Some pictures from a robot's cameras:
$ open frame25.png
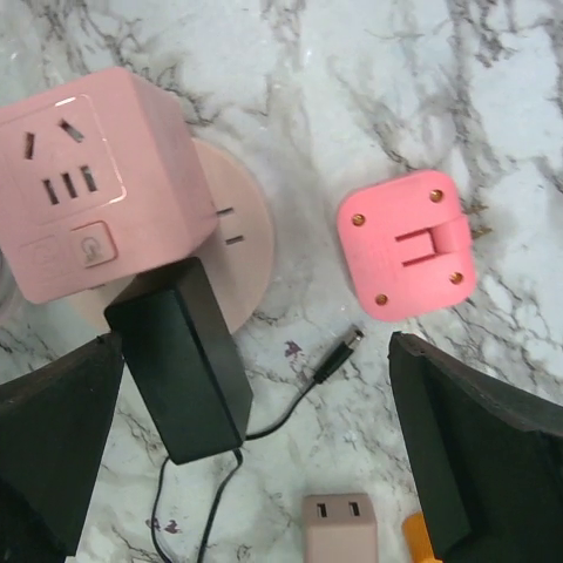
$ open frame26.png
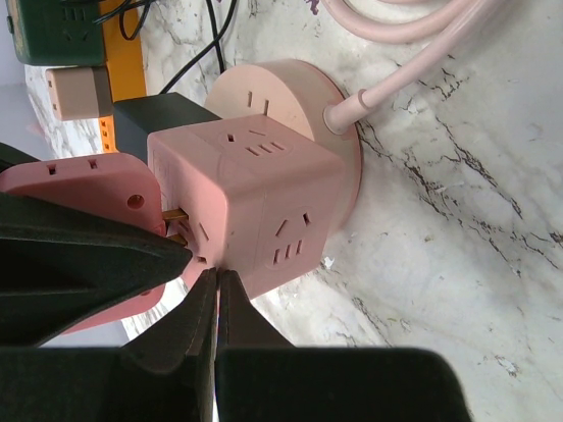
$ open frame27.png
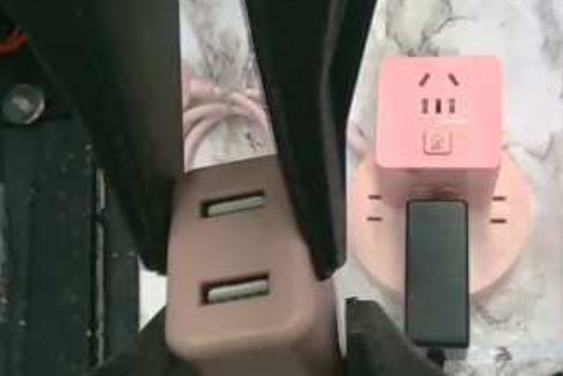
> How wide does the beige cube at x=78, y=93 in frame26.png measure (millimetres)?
approximately 48 millimetres
